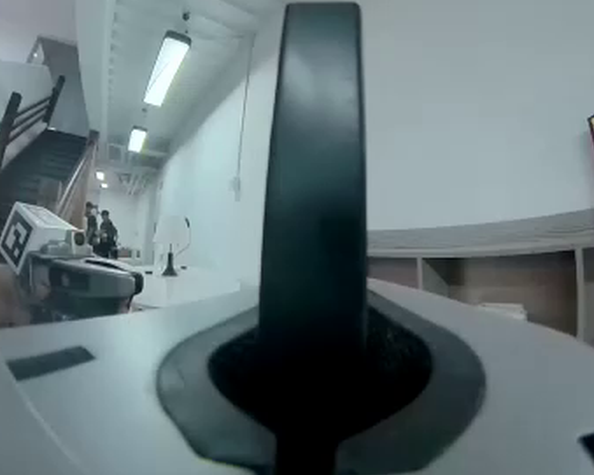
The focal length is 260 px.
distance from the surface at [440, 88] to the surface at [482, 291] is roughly 55 cm
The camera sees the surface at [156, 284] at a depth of 133 cm.
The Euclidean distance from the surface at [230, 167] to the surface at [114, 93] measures 243 cm.
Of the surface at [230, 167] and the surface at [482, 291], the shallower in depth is the surface at [482, 291].
